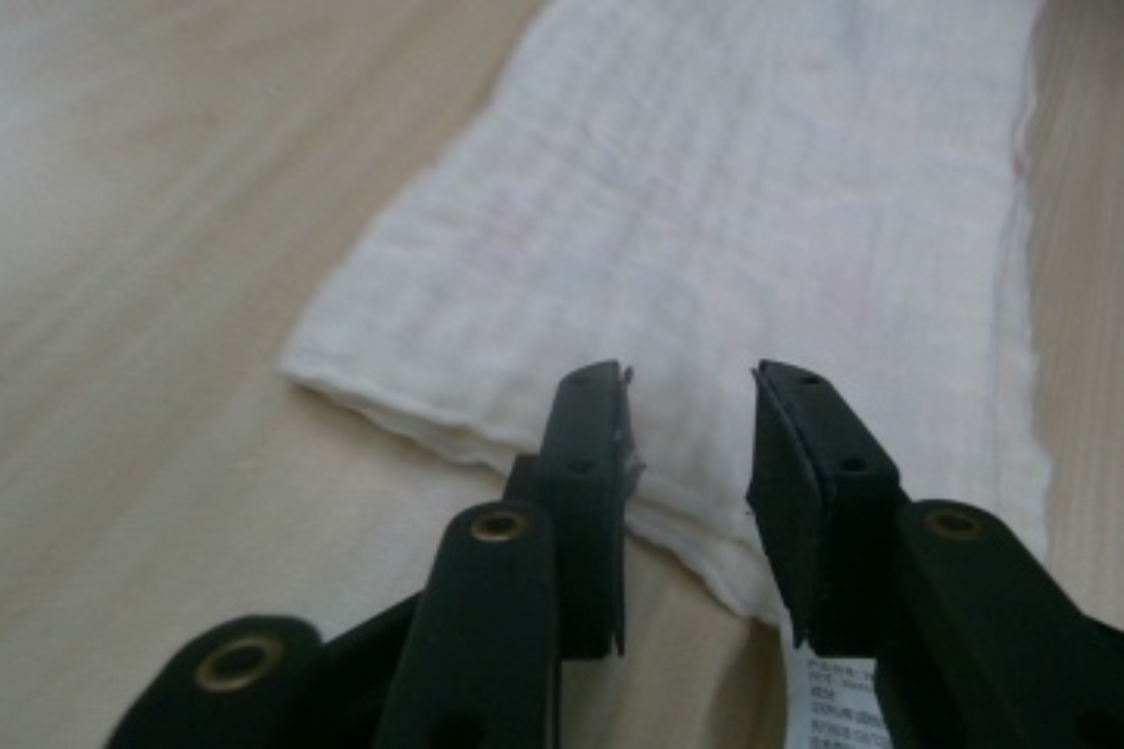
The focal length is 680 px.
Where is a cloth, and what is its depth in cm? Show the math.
Pixel: (722, 195)
Endpoints: (307, 310), (1028, 310)
Apparent size = 1028 − 307 = 721 px
Real size ≈ 16.7 cm
Depth = focal length × real size / apparent size = 680 × 16.7 / 721 = 15.8 cm
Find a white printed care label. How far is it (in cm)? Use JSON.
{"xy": [832, 713], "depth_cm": 11.2}
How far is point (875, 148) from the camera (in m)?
0.187
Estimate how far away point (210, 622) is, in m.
0.103
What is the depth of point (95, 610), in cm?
10.1
